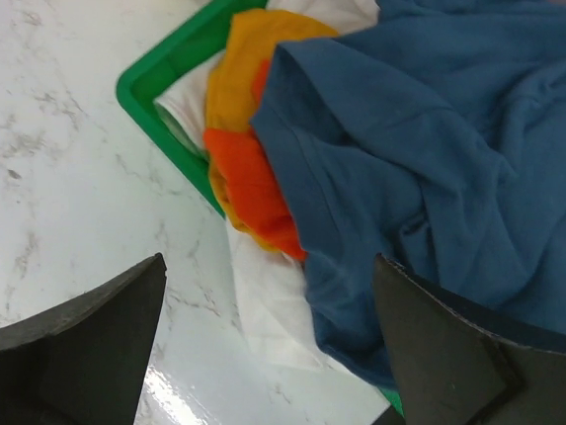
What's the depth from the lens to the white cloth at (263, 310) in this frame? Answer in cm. Estimated at 26.0 cm.
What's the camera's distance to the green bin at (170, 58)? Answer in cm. About 28.6 cm from the camera.
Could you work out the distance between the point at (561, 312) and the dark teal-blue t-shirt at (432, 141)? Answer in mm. roughly 112 mm
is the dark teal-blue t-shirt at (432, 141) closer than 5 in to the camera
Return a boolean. false
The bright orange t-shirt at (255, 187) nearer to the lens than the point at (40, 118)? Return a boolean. true
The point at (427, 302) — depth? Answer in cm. 9.9 cm or so.
